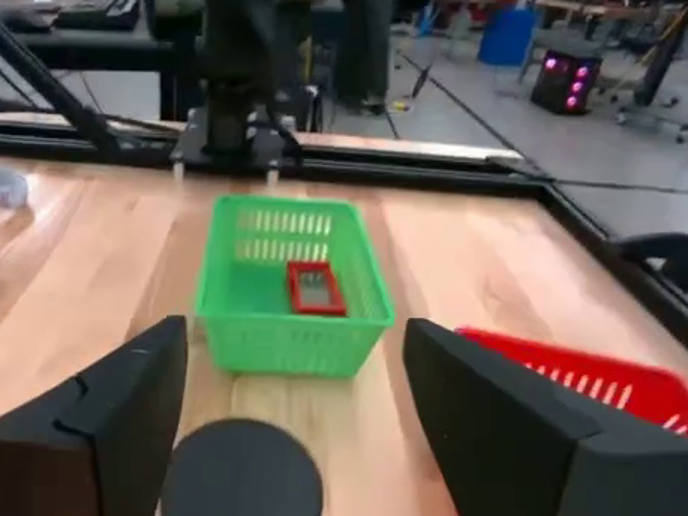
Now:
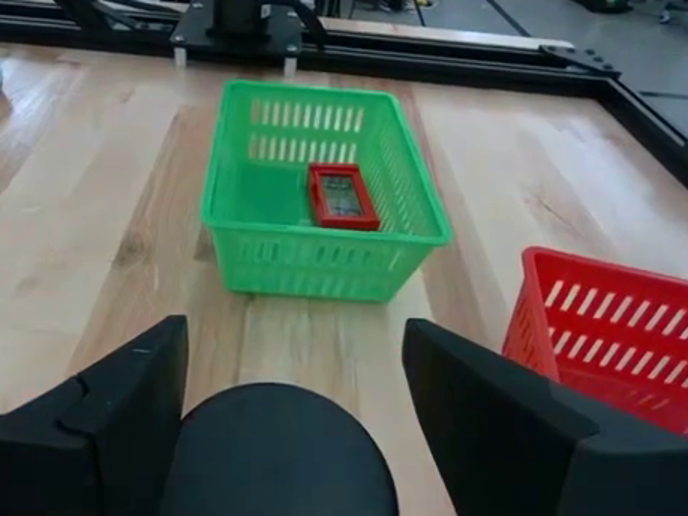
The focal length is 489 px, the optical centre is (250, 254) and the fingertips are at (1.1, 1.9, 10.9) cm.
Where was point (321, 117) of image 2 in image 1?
[296, 223]
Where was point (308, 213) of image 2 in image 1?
[286, 303]
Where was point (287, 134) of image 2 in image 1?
[268, 237]
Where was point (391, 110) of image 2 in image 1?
[352, 217]
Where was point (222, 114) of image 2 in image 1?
[214, 222]
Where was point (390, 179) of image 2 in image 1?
[353, 273]
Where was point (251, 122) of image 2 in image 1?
[238, 228]
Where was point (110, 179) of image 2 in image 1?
[118, 276]
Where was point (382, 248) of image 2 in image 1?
[343, 330]
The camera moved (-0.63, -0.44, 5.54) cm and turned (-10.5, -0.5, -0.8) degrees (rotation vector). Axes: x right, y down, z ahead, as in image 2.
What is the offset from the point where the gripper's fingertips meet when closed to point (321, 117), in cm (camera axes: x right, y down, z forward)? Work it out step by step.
In image 1: (296, 223)
Lens distortion: small
Without the rotation = (296, 223) rotated by (10.5, 0.5, 0.8) degrees = (303, 132)
Shift in x = 303 - 321 = -18 px
Pixels from centre = 303 - 250 = 53 px
Depth = (focal length × move right - pixels from centre × move ahead) / shift = (489 × (-0.63) - 53 × 5.54) / (-18) = (-308.07 - 293.62) / (-18) = -601.69 / (-18) = 33.4 cm
Right of the camera = (x - centre x) × depth / focal length = (321 - 250) × 33.4 / 489 = 4.8 cm
Down from the camera = (y - centre y) × depth / focal length = (117 - 254) × 33.4 / 489 = -9.4 cm
From the fingertips = (right, down, depth) - fingertips = (4.8, -9.4, 33.4) - (1.1, 1.9, 10.9) = (3.7, -11.3, 22.5) cm
Would the fingertips close on that exact spot? no
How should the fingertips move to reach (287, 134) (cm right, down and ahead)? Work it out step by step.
In image 1: (268, 237)
Lens distortion: small
Without the rotation = (268, 237) rotated by (10.5, 0.5, 0.8) degrees = (274, 146)
Shift in x = 274 - 287 = -13 px
Pixels from centre = 274 - 250 = 24 px
Depth = (focal length × move right - pixels from centre × move ahead) / shift = (489 × (-0.63) - 24 × 5.54) / (-13) = (-308.07 - 132.96) / (-13) = -441.03 / (-13) = 33.9 cm
Right of the camera = (x - centre x) × depth / focal length = (287 - 250) × 33.9 / 489 = 2.6 cm
Down from the camera = (y - centre y) × depth / focal length = (134 - 254) × 33.9 / 489 = -8.3 cm
From the fingertips = (right, down, depth) - fingertips = (2.6, -8.3, 33.9) - (1.1, 1.9, 10.9) = (1.5, -10.2, 23.0) cm
Would the fingertips close on that exact spot? no
